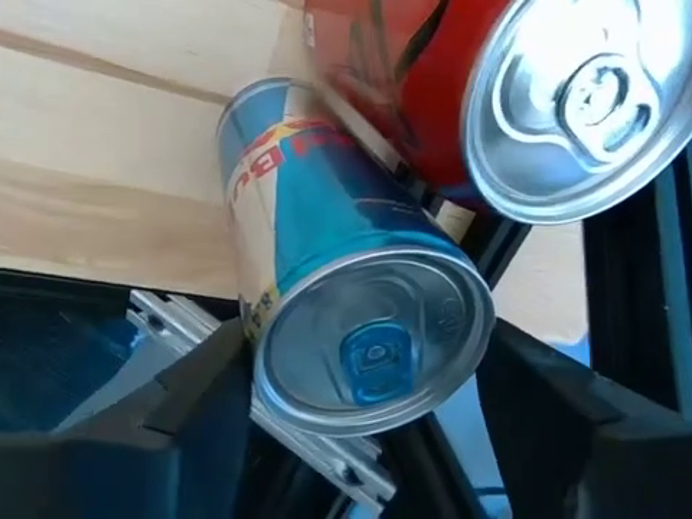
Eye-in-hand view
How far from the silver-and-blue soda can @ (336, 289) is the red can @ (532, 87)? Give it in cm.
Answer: Approximately 4.9cm
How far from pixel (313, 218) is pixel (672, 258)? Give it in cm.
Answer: Approximately 8.7cm
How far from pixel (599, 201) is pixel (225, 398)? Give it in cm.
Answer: Approximately 8.3cm
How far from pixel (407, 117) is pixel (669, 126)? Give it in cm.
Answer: Approximately 5.0cm
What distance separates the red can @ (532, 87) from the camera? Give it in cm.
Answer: Approximately 8.4cm
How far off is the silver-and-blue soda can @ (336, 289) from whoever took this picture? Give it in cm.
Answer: Approximately 8.7cm
